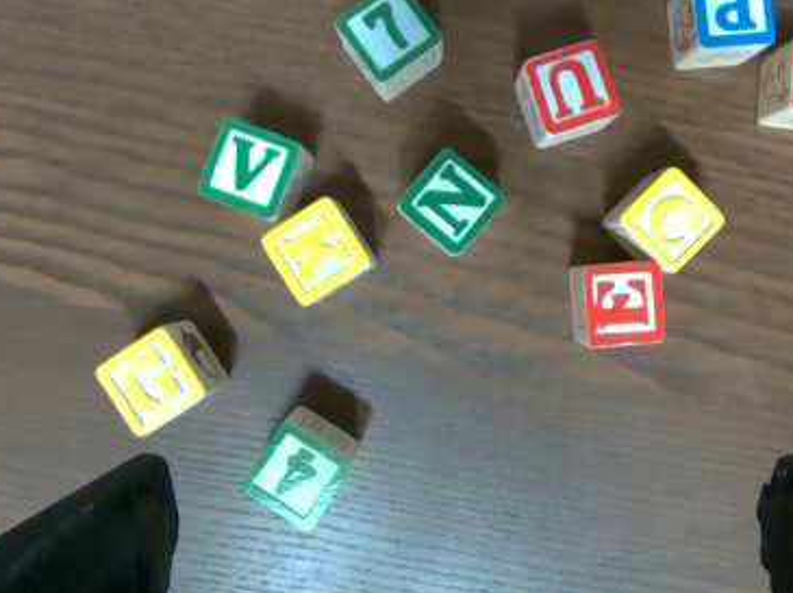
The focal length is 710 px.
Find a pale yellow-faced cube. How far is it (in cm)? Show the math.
Position in the image: (316, 248)
Opposite edges: (280, 275), (355, 227)
Size in the image = √((355 − 280)² + (275 − 227)²) = 89 px
Real size ≈ 3.2 cm
Distance from the camera = focal length × real size / size in the image = 710 × 3.2 / 89 = 25.5 cm
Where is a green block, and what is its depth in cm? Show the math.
Position in the image: (450, 203)
Opposite edges: (419, 176), (483, 228)
Size in the image = √((483 − 419)² + (228 − 176)²) = 82 px
Real size ≈ 3.0 cm
Distance from the camera = focal length × real size / size in the image = 710 × 3.0 / 82 = 26.0 cm
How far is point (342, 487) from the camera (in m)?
0.286
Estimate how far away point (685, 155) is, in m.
0.294
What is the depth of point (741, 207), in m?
0.295
